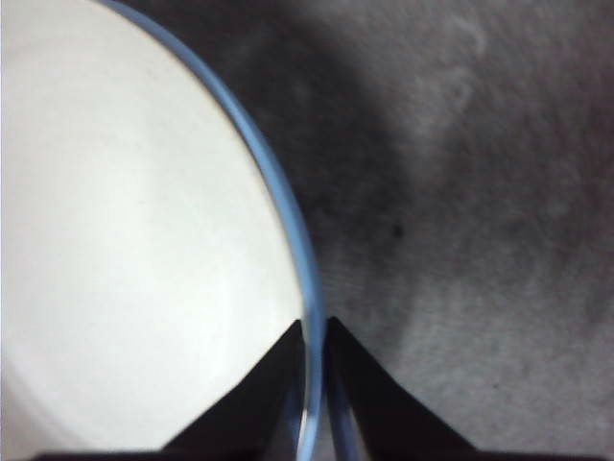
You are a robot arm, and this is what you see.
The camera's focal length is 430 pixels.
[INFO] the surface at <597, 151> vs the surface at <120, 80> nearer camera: surface at <597, 151>
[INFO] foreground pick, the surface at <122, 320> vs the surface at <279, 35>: surface at <279, 35>
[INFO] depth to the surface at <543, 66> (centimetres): 11.3
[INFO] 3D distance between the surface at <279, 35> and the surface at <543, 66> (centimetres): 7.8
